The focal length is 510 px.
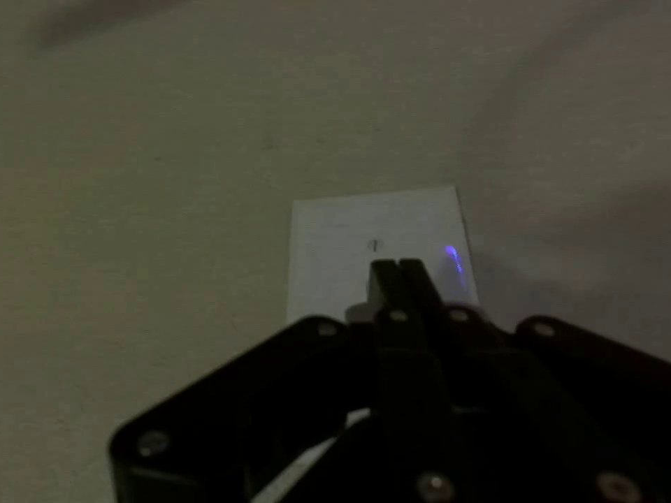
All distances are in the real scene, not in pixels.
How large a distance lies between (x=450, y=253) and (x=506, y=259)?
2.4 centimetres

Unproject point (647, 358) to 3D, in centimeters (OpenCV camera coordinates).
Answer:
(6.6, 2.3, 11.3)

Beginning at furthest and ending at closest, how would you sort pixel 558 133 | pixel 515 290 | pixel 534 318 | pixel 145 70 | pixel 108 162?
pixel 145 70, pixel 108 162, pixel 558 133, pixel 515 290, pixel 534 318

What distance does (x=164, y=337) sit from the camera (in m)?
0.233

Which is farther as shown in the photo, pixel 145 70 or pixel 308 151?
pixel 145 70

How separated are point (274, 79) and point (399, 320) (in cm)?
23.4

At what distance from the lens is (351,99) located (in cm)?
29.6

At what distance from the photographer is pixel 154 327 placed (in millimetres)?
236

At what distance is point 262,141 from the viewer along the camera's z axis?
0.290m

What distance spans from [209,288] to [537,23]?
24.3cm

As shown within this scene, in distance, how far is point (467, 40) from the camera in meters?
0.309

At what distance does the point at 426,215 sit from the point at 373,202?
0.027 meters

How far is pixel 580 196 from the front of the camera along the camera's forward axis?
23.8 centimetres

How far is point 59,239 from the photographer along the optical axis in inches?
10.78

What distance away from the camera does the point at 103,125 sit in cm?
32.0

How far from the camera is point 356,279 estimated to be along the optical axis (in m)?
0.229

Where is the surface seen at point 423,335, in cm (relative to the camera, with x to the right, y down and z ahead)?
(2.0, 2.0, 12.0)

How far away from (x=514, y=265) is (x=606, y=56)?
142mm

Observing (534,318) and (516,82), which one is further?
(516,82)

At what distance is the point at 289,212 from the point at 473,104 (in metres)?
0.115

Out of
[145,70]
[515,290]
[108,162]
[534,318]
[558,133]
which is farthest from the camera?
[145,70]

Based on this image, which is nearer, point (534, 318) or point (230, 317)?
point (534, 318)

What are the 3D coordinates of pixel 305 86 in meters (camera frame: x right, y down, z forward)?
(-0.019, -0.100, 0.309)
